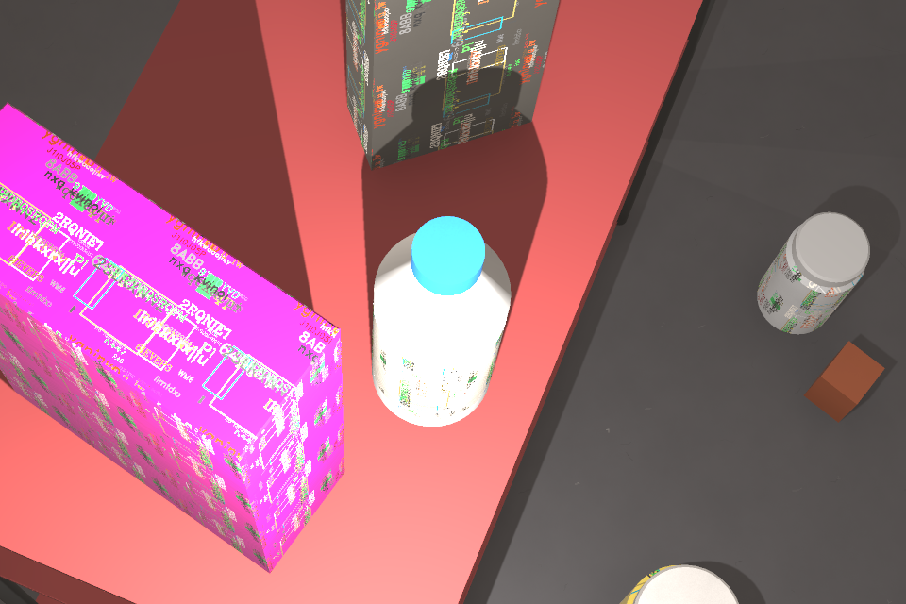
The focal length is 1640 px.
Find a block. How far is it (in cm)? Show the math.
Pixel: (844, 381)
Edges: (826, 367), (863, 397)
Span in pixels = √((863 − 826)² + (397 − 367)²) = 48 px
True span ≈ 3.6 cm
Depth = focal length × true span / span in pixels = 1640 × 3.6 / 48 = 123.0 cm
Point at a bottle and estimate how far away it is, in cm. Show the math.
Pixel: (438, 322)
Edges: (373, 317), (504, 324)
Span in pixels = √((504 − 373)² + (324 − 317)²) = 131 px
True span ≈ 5.7 cm
Depth = focal length × true span / span in pixels = 1640 × 5.7 / 131 = 71.4 cm
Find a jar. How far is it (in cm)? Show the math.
Pixel: (813, 273)
Edges: (780, 251), (846, 295)
Span in pixels = √((846 − 780)² + (295 − 251)²) = 79 px
True span ≈ 6.0 cm
Depth = focal length × true span / span in pixels = 1640 × 6.0 / 79 = 124.6 cm
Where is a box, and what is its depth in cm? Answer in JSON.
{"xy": [163, 347], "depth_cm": 58.7}
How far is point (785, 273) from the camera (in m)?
1.260
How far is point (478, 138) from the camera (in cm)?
86.3
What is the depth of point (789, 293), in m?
1.271
